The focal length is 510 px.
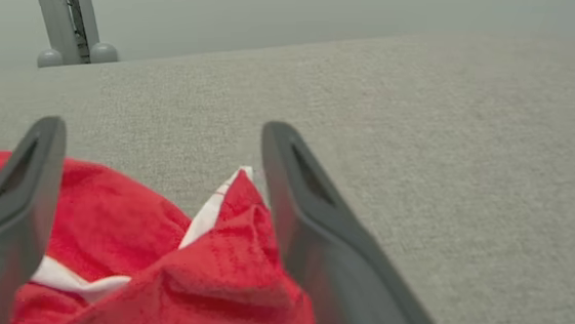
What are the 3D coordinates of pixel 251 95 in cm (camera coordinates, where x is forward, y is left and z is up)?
(33.7, 2.4, 4.4)

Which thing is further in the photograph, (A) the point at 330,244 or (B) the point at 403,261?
(B) the point at 403,261

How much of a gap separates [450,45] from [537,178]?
16.1 cm

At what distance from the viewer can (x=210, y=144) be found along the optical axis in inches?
11.42

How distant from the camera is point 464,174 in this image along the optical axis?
0.28 m

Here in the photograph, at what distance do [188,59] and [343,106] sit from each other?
135 mm

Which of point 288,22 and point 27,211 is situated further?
point 288,22

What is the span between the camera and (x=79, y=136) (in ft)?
0.96

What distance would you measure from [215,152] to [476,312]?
0.14 m

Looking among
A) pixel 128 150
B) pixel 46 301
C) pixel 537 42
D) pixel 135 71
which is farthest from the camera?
pixel 537 42

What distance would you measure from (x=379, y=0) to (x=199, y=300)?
2.003 ft

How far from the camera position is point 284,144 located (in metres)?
0.10

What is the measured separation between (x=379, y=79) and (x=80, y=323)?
25.8cm

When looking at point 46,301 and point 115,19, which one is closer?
point 46,301

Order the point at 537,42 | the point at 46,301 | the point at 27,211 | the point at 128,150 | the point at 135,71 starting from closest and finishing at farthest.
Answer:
the point at 27,211 < the point at 46,301 < the point at 128,150 < the point at 135,71 < the point at 537,42

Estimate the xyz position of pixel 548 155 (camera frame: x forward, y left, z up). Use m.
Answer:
(0.297, -0.133, 0.005)

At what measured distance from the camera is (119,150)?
0.925ft

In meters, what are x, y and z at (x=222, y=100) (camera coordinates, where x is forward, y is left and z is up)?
(0.332, 0.042, 0.041)

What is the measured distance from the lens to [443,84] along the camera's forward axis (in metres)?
0.35

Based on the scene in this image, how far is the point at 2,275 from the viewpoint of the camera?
0.07 meters

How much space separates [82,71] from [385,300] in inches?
14.13

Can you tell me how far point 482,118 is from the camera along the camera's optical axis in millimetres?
321

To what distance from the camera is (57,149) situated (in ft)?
0.30
